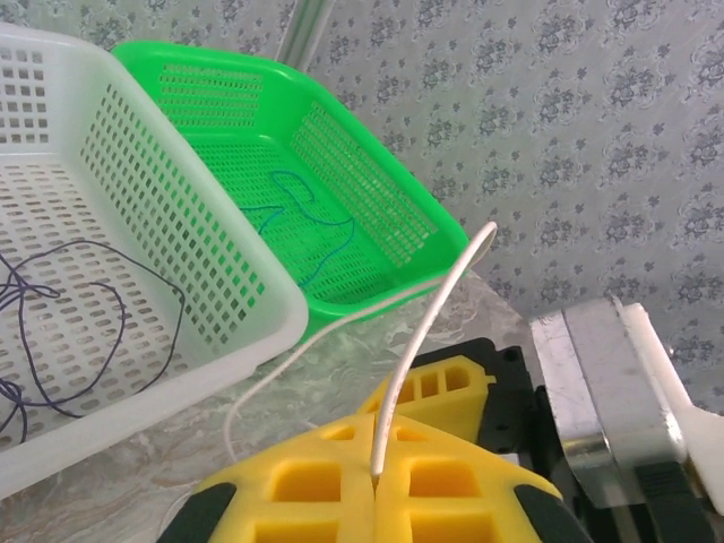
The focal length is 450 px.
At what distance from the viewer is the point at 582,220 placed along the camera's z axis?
60.7cm

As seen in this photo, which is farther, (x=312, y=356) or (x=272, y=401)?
(x=312, y=356)

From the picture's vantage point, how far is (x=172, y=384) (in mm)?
219

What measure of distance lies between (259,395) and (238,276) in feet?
0.33

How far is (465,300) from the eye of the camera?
0.58m

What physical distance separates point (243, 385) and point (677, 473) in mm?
316

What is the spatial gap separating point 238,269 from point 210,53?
0.32m

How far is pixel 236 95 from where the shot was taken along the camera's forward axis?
0.55 m

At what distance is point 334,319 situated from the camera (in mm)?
320

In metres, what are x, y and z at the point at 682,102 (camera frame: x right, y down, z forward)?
(0.365, -0.197, 0.508)

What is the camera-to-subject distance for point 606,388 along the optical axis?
0.319 ft

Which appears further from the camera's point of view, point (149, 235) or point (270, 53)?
point (270, 53)

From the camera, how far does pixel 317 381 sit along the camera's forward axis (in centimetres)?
38.9

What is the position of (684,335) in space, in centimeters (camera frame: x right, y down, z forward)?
(41.7, 8.3, 57.7)

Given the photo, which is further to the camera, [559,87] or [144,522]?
[559,87]

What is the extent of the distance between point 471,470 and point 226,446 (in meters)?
0.28

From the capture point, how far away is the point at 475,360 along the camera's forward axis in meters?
0.18

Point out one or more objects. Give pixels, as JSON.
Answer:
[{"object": "blue cable", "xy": [308, 216]}, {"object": "whitish cable", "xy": [429, 318]}]
